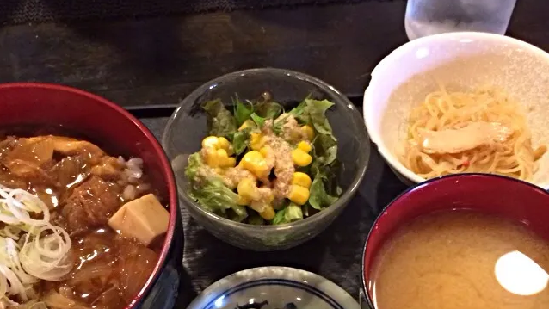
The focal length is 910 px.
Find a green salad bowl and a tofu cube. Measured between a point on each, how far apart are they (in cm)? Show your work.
Green salad bowl: pixel (289, 96), depth: about 47.1 cm
Tofu cube: pixel (141, 219), depth: about 38.6 cm
Difference in the image plane: about 9.4 cm
Depth difference = 47.1 - 38.6 = 8.5 cm
Total distance = sqrt(difference in the image plane^2 + depth difference^2) = sqrt(9.4^2 + 8.5^2) = 12.7 cm
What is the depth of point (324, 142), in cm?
44.3
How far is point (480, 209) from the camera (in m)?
0.399
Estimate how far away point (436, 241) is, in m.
0.397
